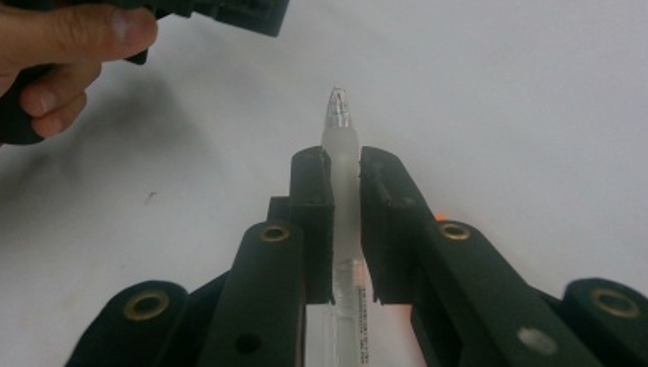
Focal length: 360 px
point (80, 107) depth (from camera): 7.0 inches
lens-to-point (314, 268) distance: 3.1 inches
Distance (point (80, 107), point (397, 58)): 7.3 inches
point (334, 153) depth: 4.0 inches
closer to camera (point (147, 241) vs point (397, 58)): point (147, 241)
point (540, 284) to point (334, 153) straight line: 4.4 inches
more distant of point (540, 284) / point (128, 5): point (540, 284)
